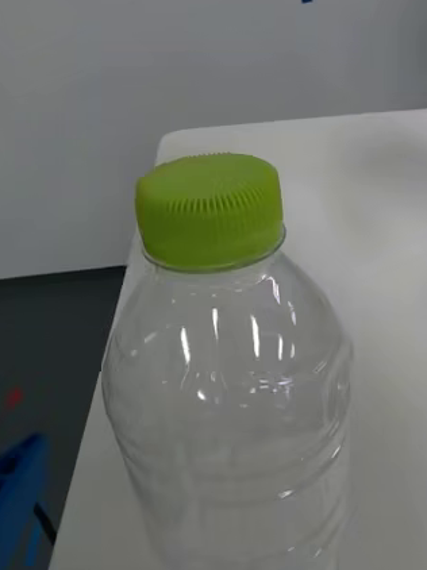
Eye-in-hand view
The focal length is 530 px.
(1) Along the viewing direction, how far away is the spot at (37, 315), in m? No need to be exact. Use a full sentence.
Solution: Measured from the camera, the spot at (37, 315) is 1.8m away.
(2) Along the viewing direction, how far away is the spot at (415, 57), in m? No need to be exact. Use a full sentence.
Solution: Measured from the camera, the spot at (415, 57) is 1.6m away.
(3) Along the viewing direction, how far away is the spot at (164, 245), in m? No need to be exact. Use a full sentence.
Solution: Measured from the camera, the spot at (164, 245) is 0.1m away.
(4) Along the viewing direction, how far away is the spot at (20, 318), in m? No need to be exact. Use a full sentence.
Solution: Measured from the camera, the spot at (20, 318) is 1.8m away.
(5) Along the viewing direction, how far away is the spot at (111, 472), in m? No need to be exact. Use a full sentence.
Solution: Measured from the camera, the spot at (111, 472) is 0.3m away.
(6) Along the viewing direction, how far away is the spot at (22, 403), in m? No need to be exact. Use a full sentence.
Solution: Measured from the camera, the spot at (22, 403) is 1.5m away.
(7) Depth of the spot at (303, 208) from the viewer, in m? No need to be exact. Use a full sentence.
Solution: The camera sees the spot at (303, 208) at a depth of 0.6m.
